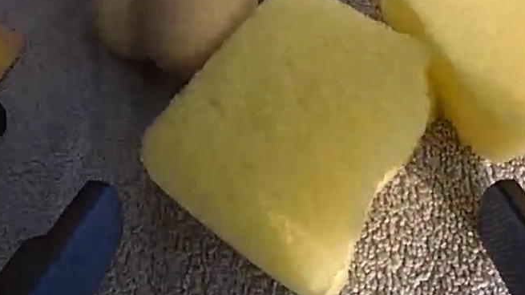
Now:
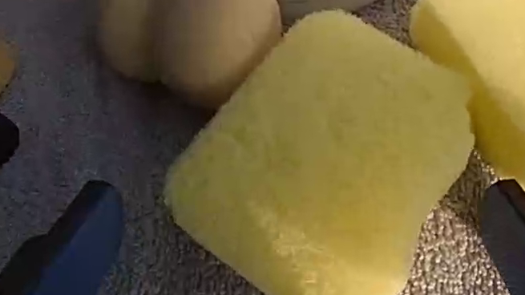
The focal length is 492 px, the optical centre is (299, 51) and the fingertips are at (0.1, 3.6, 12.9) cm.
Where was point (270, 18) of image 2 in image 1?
out of view
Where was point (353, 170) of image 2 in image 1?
[317, 132]
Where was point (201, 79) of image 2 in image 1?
[181, 52]
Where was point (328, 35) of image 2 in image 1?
[296, 8]
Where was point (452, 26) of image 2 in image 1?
[415, 0]
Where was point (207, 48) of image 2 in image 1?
[186, 23]
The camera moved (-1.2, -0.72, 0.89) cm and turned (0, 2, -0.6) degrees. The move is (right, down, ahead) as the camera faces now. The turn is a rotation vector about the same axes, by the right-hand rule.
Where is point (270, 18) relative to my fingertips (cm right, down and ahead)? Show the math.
In image 1: out of view, so can't triangulate
Depth ~ 12.6 cm
Right of the camera = (x - centre x) * depth / focal length = (270 - 299) * 12.6 / 492 = -0.7 cm
Down from the camera = (y - centre y) * depth / focal length = (18 - 51) * 12.6 / 492 = -0.8 cm
From the fingertips = (right, down, depth) - fingertips = (-0.7, -0.8, 12.6) - (0.1, 3.6, 12.9) = (-0.8, -4.4, -0.3) cm
Between the fingers? no
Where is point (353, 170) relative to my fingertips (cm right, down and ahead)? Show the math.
In image 1: (317, 132)
Lens distortion: small
Corrected for the turn = (317, 132) rotated by (0, -2, 0.6) degrees = (299, 132)
Shift in x = 299 - 353 = -54 px
Pixels from centre = 299 - 299 = 0 px
Depth = (focal length * move right - pixels from centre * move ahead) / shift = (492 * (-1.2) - 0 * 0.89) / (-54) = (-590.4 - 0) / (-54) = -590.4 / (-54) = 10.9 cm
Right of the camera = (x - centre x) * depth / focal length = (353 - 299) * 10.9 / 492 = 1.2 cm
Down from the camera = (y - centre y) * depth / focal length = (170 - 51) * 10.9 / 492 = 2.6 cm
From the fingertips = (right, down, depth) - fingertips = (1.2, 2.6, 10.9) - (0.1, 3.6, 12.9) = (1.1, -1.0, -2.0) cm
Between the fingers? maybe
